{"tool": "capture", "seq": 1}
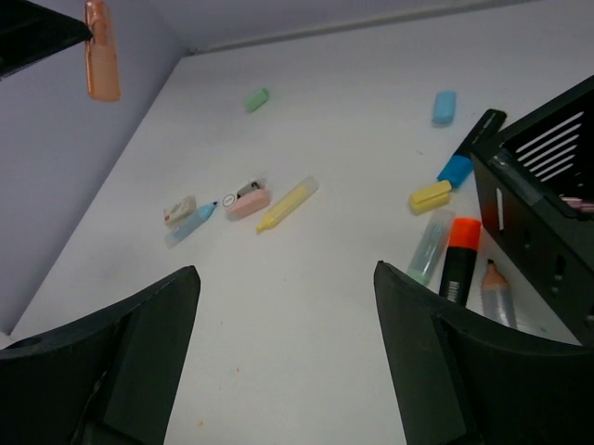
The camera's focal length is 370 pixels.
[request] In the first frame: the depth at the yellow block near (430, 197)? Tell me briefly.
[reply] Roughly 38.9 centimeters from the viewpoint.
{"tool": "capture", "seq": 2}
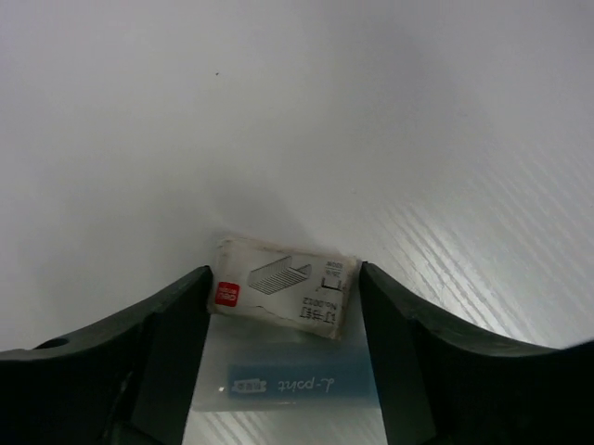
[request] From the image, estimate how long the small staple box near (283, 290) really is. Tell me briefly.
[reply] About 5.2 centimeters, I think.
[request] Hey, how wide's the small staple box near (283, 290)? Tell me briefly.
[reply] 2.8 centimeters, roughly.
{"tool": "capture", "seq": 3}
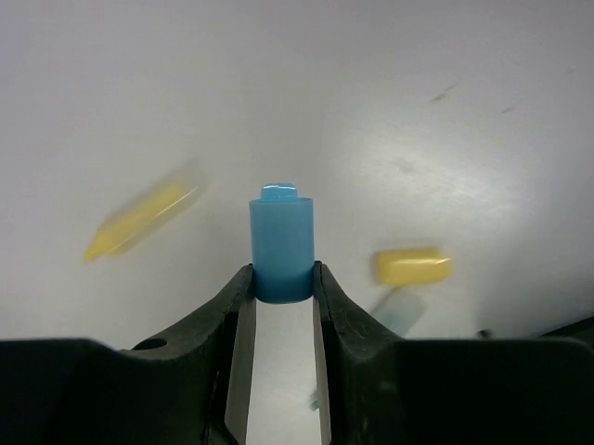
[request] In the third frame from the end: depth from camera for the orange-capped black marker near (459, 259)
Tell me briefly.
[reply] Close to 34.7 centimeters.
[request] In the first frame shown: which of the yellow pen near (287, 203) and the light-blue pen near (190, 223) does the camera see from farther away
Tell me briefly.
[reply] Farther: the light-blue pen
